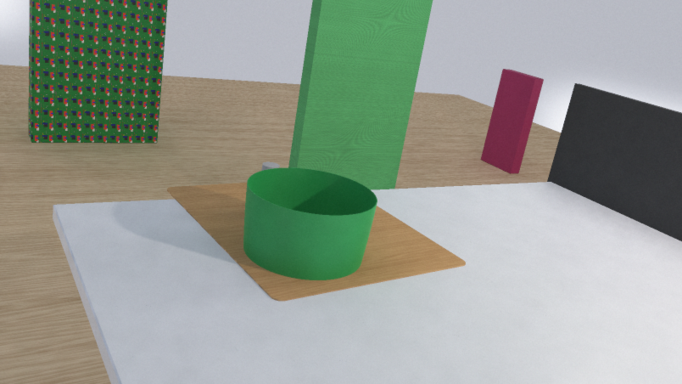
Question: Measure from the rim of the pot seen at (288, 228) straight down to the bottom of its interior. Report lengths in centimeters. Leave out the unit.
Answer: 10.1

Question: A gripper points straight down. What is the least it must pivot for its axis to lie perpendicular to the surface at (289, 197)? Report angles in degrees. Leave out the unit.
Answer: 86

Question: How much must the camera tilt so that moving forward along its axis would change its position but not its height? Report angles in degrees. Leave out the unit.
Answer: 19

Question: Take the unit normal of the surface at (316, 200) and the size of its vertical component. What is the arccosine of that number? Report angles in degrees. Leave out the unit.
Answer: 86

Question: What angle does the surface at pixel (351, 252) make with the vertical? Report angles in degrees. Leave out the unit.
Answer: 4

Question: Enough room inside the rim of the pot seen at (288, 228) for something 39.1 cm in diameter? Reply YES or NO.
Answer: NO

